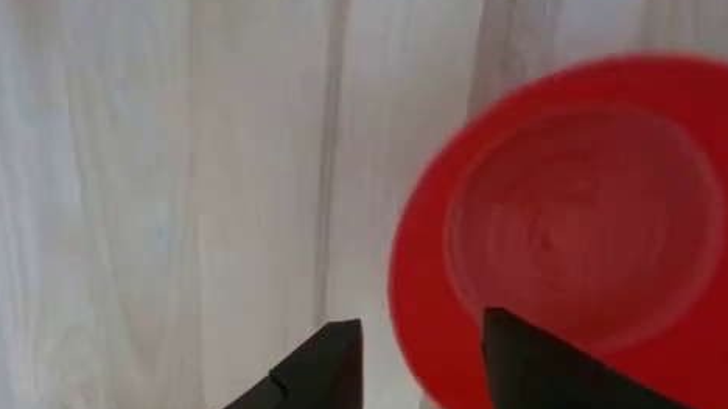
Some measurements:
est. distance point column 369, row 103 to the glossy round red bowl at pixel column 615, row 249 (mm):
93
point column 283, row 251 distance from lens (mm):
191
range to point column 369, row 103 (mm):
170
nearest to cam (point column 705, row 227|point column 98, row 42):
point column 705, row 227
the glossy round red bowl at pixel column 615, row 249 z distance from camera (mm):
161
point column 14, row 157 distance to camera (mm):
198
